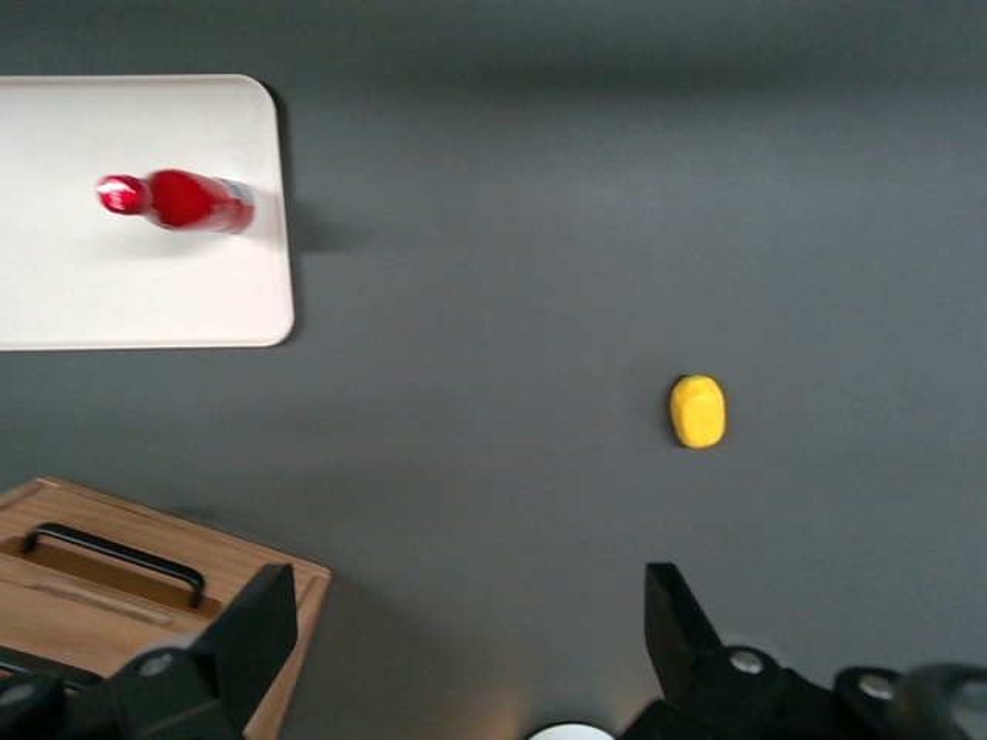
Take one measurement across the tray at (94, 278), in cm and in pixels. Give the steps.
Real span ≈ 26.8 cm
Edge pixels: (144, 77), (146, 347)
Span in the image = √((146 − 144)² + (347 − 77)²) = 270 px
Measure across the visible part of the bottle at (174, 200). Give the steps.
Real span ≈ 4.6 cm
Edge pixels: (173, 229), (176, 170)
Span in the image = √((176 − 173)² + (229 − 170)²) = 59 px
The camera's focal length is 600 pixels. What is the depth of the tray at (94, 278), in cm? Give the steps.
Depth = focal length × real span / span in the image = 600 × 26.8 / 270 = 59.6 cm
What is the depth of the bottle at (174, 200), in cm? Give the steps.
Depth = focal length × real span / span in the image = 600 × 4.6 / 59 = 46.8 cm
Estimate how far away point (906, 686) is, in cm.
8.7
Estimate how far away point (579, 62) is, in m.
0.577
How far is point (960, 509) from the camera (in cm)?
69.1
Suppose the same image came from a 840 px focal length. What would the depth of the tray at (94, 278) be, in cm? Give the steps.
Depth = focal length × real span / span in the image = 840 × 26.8 / 270 = 83.4 cm
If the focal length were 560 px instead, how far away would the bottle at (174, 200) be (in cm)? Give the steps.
Depth = focal length × real span / span in the image = 560 × 4.6 / 59 = 43.7 cm
